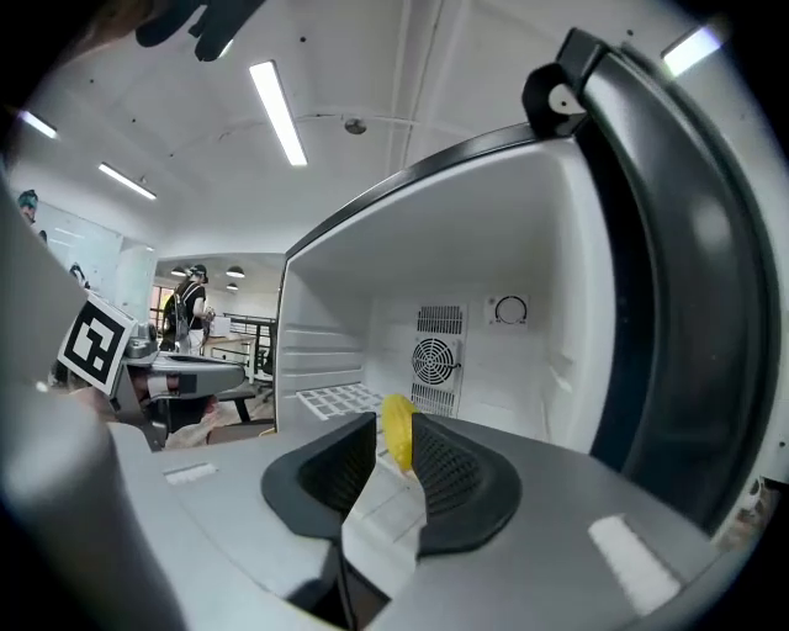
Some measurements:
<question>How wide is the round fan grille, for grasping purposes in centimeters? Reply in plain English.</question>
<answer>Something like 7.9 centimeters.</answer>
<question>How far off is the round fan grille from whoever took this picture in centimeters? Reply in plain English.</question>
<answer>Roughly 30.5 centimeters.</answer>
